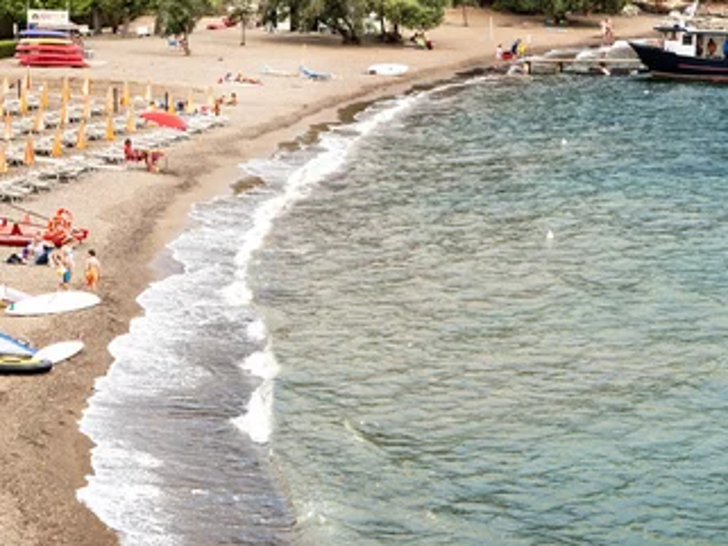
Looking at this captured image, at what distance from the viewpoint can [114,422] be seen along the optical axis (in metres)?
29.9

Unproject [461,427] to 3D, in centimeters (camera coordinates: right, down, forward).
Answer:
(180, 286, 3168)

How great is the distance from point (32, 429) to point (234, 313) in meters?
10.7

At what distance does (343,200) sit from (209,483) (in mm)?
29500

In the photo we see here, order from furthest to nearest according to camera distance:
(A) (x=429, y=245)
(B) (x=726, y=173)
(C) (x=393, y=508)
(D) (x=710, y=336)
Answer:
(B) (x=726, y=173)
(A) (x=429, y=245)
(D) (x=710, y=336)
(C) (x=393, y=508)

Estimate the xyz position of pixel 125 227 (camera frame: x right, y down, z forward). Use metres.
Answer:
(-6.78, -1.29, 48.15)

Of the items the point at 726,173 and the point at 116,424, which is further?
the point at 726,173

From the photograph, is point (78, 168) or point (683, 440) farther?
point (78, 168)

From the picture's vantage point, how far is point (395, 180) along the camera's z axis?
2398 inches

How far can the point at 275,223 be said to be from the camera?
5135 centimetres

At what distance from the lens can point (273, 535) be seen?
84.4 ft

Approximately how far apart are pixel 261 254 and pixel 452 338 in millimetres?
9906

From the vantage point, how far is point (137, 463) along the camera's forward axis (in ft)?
91.7

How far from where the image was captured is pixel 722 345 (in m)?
38.0

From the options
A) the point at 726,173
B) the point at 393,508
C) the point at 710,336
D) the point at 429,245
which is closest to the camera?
the point at 393,508

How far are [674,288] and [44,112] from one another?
33.3 meters

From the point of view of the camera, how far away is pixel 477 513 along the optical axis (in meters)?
27.5

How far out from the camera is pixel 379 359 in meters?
36.0

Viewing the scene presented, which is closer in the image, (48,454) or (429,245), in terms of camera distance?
(48,454)

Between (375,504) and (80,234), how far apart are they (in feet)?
64.1

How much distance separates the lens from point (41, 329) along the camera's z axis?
3543 centimetres

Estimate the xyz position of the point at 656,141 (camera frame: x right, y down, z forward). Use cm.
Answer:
(1257, -567, 7430)

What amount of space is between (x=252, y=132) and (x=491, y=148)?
10.0 metres
